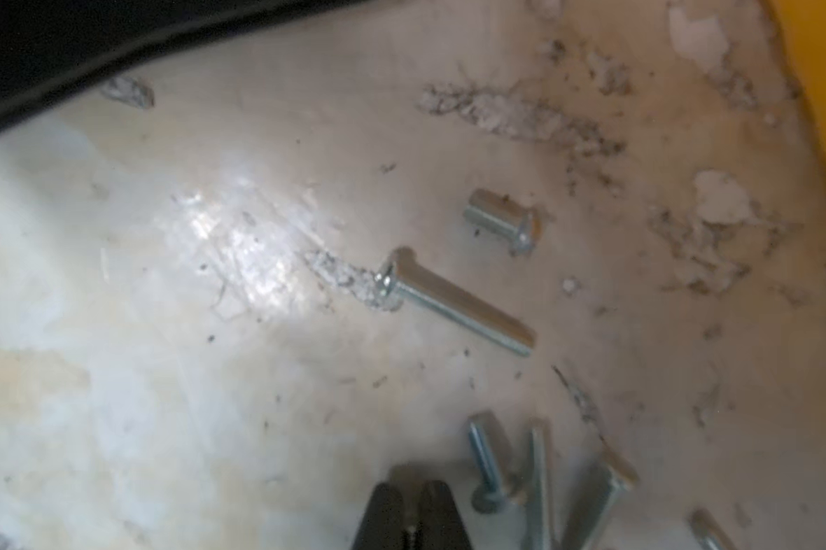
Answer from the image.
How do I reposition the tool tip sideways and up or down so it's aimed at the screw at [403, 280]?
right by 0.3 cm, up by 4.2 cm
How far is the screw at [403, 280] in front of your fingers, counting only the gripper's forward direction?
1.5 cm
